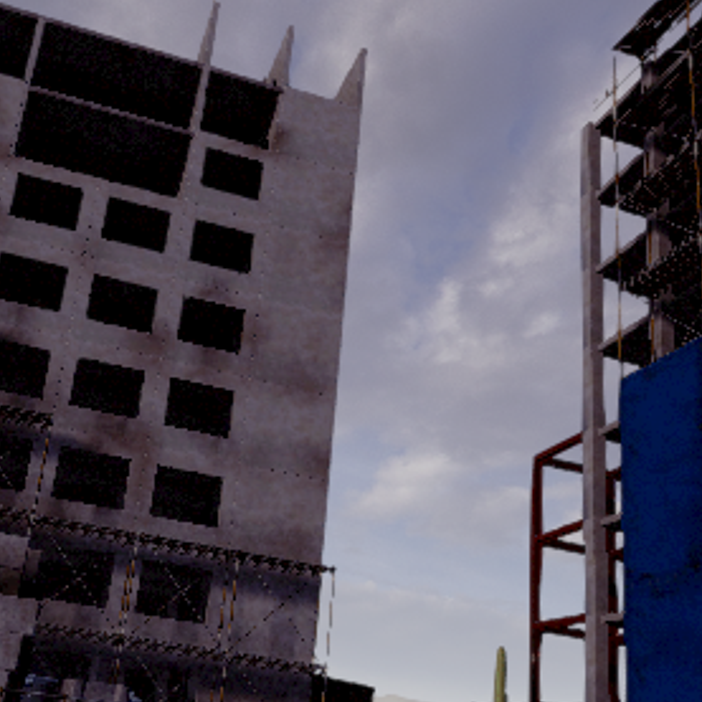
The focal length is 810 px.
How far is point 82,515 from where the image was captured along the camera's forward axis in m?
30.3

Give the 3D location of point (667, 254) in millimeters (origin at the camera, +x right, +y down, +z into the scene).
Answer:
(11150, -3119, 33090)

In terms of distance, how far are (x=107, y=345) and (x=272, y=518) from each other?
10121mm

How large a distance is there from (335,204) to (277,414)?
11.6m

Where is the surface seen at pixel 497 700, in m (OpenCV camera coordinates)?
(5.98, 14.48, 32.95)

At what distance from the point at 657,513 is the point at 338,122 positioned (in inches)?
978

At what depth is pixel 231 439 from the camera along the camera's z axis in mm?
34233

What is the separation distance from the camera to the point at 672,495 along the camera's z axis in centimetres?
2887

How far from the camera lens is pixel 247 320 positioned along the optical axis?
37.0 meters

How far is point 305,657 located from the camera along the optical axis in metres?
31.5

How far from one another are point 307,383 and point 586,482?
12548mm

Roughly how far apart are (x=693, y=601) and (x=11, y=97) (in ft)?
111

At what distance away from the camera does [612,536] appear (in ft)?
132

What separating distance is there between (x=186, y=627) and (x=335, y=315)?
52.9ft

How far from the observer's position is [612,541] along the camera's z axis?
4017cm

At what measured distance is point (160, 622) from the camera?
97.7 ft

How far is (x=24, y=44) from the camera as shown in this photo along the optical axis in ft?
133

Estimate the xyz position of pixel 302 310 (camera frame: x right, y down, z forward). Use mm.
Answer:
(-2447, -1663, 38335)
